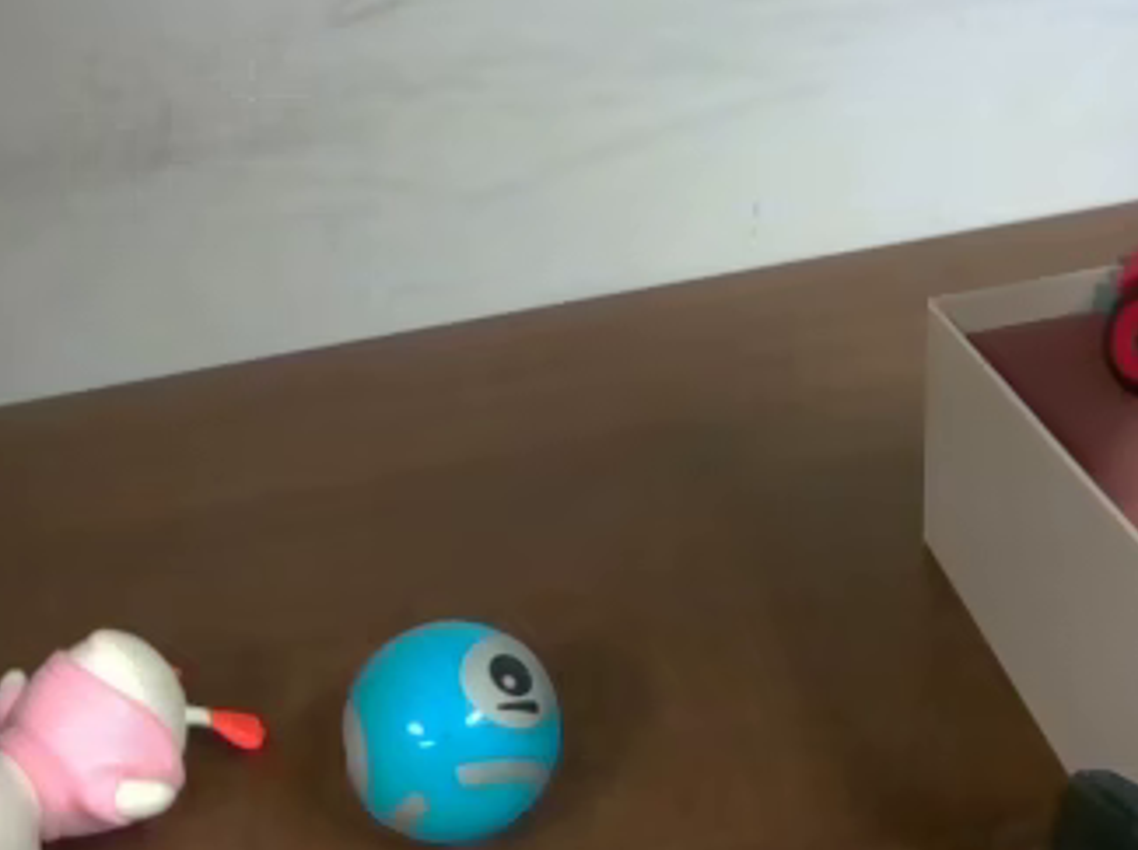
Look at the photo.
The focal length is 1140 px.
1. Suppose a toss meant for the pink toy hit the blue ball instead. Did it go wide to the left or right of the target, as seen by the camera?
A. left
B. right
B
2. From the camera's view, is the claim 'the blue ball is not left of the pink toy' mistaken?
A. yes
B. no
B
